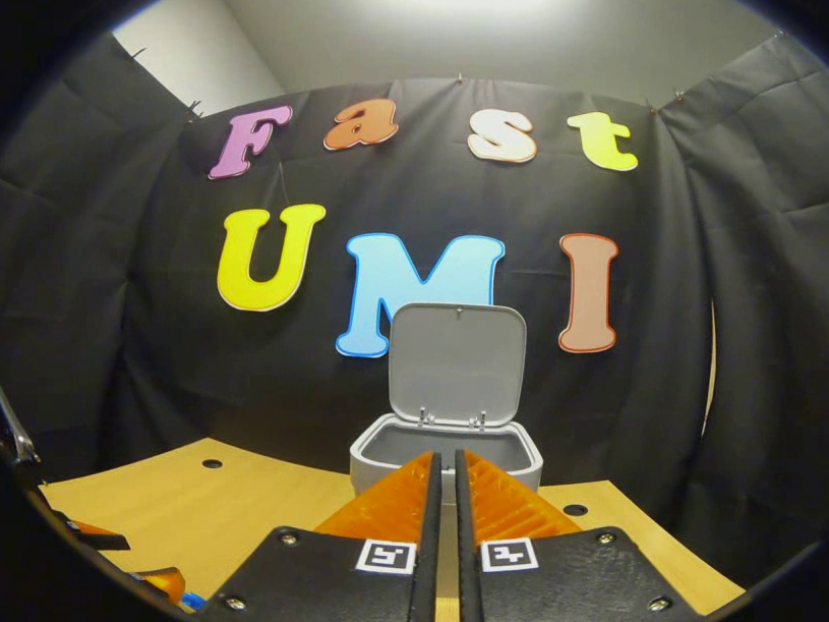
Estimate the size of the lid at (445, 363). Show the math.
True size ≈ 18.8 cm
Opposite edges: (389, 361), (523, 368)
Size in the image = √((523 - 389)² + (368 - 361)²) = 134 px
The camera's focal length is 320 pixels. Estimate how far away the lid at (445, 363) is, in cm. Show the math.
Distance from the camera = focal length × true size / size in the image = 320 × 18.8 / 134 = 44.9 cm
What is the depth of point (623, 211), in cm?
68.6
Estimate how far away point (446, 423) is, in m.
0.450
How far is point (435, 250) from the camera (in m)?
0.679
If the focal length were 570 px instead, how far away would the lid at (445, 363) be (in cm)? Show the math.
Distance from the camera = focal length × true size / size in the image = 570 × 18.8 / 134 = 80.0 cm
